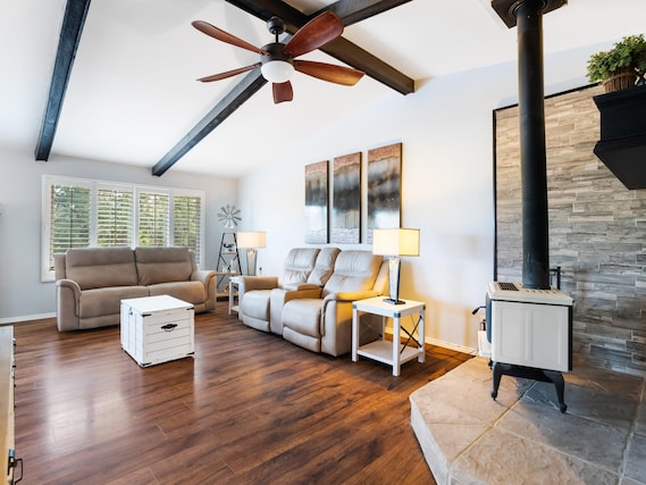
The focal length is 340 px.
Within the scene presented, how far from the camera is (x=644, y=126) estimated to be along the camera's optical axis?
1434 mm

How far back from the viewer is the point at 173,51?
3.07 meters

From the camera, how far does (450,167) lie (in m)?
3.69

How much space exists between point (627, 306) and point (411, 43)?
9.22ft

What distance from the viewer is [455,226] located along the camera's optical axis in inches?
143

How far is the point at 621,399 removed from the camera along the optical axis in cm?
229

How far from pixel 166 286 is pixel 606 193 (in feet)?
16.5

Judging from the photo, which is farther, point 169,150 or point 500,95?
point 169,150

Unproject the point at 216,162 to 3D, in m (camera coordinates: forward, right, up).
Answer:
(5.96, -1.89, 1.40)

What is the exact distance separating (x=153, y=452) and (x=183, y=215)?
4957mm

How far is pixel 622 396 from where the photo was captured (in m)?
2.32

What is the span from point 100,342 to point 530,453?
405 cm

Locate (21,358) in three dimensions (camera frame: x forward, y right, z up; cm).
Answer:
(316, -290, -111)

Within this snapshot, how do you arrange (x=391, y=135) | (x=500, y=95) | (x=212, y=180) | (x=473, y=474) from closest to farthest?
1. (x=473, y=474)
2. (x=500, y=95)
3. (x=391, y=135)
4. (x=212, y=180)

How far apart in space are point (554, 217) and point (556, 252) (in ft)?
1.00

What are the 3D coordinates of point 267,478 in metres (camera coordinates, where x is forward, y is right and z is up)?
(1.67, -0.28, -1.16)

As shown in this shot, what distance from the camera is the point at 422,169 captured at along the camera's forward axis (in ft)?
12.8

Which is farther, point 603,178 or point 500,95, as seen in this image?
point 500,95

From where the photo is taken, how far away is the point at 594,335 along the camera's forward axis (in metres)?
2.90

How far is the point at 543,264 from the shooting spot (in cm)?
233

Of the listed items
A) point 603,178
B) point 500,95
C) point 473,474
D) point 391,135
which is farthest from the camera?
point 391,135

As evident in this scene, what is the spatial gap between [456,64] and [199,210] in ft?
16.0

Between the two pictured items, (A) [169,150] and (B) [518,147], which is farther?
(A) [169,150]
